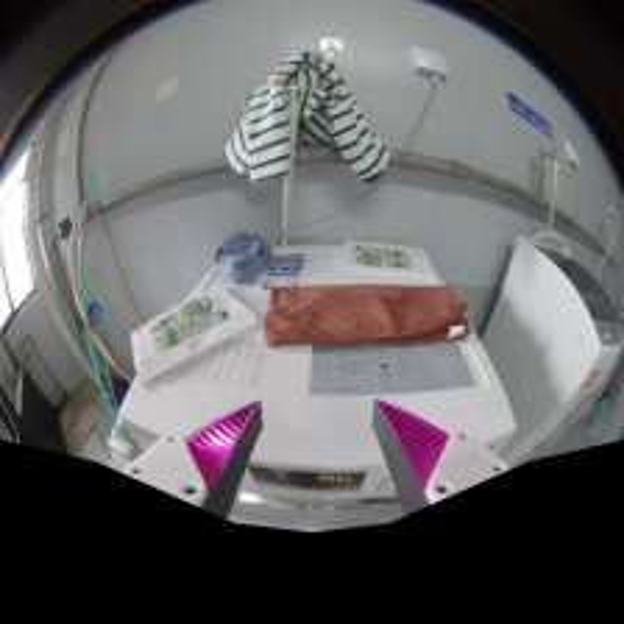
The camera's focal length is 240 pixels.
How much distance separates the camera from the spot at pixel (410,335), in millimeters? 384 mm
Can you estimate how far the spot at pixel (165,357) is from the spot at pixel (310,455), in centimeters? 28.7 cm
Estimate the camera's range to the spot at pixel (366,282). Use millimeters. 558 mm
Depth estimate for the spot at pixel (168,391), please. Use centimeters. 31.1 cm
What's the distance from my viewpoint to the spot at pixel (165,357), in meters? 0.357 m
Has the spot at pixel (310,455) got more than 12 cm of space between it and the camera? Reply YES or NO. YES
